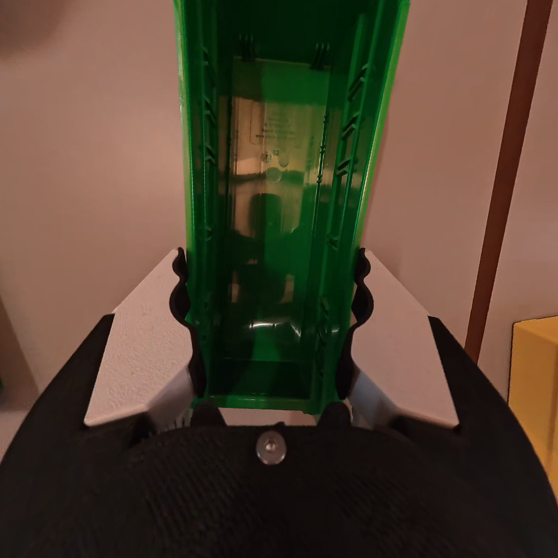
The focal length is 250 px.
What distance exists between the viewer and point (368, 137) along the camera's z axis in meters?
0.126

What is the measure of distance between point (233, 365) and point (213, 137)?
172 mm

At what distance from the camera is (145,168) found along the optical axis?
210 mm

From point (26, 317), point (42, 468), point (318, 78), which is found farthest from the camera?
point (26, 317)

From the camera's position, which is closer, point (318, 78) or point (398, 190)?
point (318, 78)

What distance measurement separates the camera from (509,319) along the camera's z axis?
270 millimetres

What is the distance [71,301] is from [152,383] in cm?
23.8

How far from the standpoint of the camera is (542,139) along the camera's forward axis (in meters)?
0.224

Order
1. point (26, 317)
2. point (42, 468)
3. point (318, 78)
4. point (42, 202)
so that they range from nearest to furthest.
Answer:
point (42, 468)
point (318, 78)
point (42, 202)
point (26, 317)

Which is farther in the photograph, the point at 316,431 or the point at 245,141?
the point at 245,141

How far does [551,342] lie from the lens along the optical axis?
23.5cm

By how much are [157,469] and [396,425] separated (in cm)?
5.3

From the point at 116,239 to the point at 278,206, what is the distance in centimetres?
14.9

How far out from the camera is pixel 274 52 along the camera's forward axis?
17.4 cm

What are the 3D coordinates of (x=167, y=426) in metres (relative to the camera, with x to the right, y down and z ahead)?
(-0.029, 0.038, 0.067)

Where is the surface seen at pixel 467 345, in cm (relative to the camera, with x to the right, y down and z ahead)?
(19.7, 6.9, 27.6)

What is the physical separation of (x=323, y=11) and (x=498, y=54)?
0.165 m

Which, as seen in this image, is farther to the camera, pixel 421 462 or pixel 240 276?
pixel 240 276

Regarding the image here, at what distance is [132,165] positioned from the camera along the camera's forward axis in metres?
0.209

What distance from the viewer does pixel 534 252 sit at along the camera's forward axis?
252 mm

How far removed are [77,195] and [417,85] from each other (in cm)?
30.0

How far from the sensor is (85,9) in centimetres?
17.8

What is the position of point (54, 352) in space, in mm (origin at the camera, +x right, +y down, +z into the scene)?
(-223, 72, 249)
